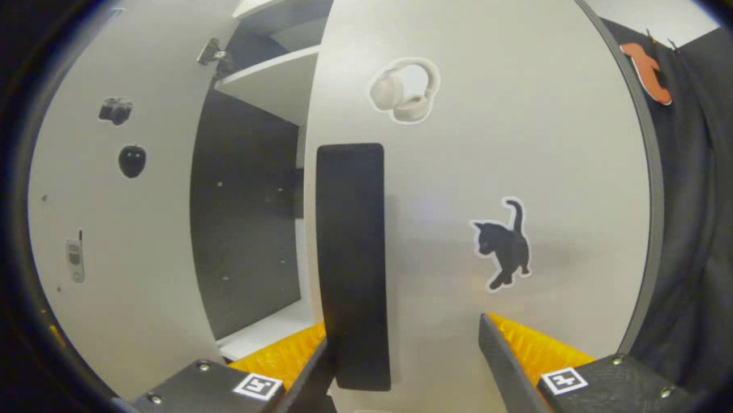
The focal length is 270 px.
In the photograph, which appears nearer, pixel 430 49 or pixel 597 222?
pixel 597 222

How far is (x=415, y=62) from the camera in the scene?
0.141 metres

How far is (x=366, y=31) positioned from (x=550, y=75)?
0.449 feet

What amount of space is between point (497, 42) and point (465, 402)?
0.963 ft

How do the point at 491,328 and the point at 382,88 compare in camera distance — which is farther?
the point at 382,88

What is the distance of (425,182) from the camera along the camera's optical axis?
138mm

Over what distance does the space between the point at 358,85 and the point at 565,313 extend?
0.212 meters

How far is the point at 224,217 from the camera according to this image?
1.162 ft

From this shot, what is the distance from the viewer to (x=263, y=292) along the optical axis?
42.3 cm

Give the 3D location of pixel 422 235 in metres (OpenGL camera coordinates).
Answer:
(0.030, -0.018, -0.137)

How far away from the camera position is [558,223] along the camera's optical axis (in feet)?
0.388

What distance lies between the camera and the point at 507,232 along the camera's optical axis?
126 mm

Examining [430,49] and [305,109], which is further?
[305,109]

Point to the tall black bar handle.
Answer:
(352, 263)

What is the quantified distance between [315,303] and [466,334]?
93 mm

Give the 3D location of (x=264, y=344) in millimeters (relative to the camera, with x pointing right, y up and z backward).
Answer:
(-168, -236, -327)

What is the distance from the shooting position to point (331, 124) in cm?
15.2

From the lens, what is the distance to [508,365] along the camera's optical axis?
0.077m
